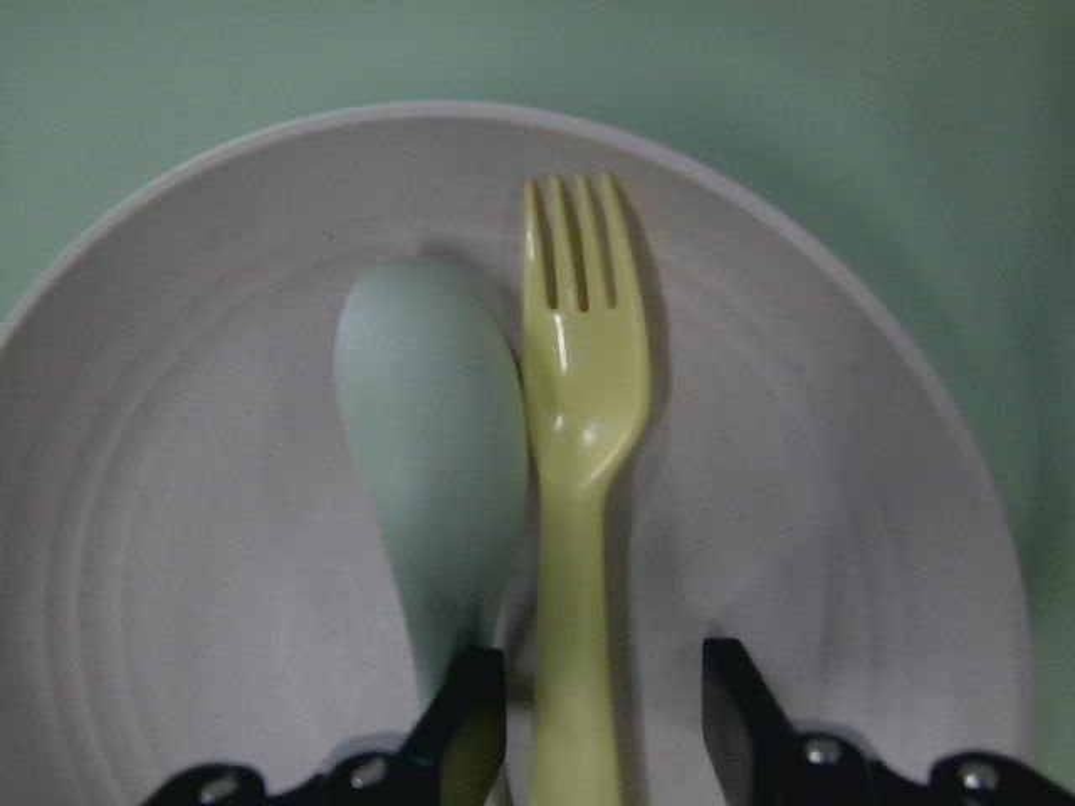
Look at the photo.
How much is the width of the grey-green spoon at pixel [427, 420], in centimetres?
3.1 cm
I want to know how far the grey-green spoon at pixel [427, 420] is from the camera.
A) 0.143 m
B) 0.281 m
A) 0.143 m
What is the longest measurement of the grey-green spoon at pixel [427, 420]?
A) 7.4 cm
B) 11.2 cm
A) 7.4 cm
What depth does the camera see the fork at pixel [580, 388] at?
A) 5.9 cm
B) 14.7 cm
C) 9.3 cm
B) 14.7 cm
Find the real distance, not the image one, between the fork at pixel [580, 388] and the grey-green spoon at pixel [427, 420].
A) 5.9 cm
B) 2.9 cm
B) 2.9 cm
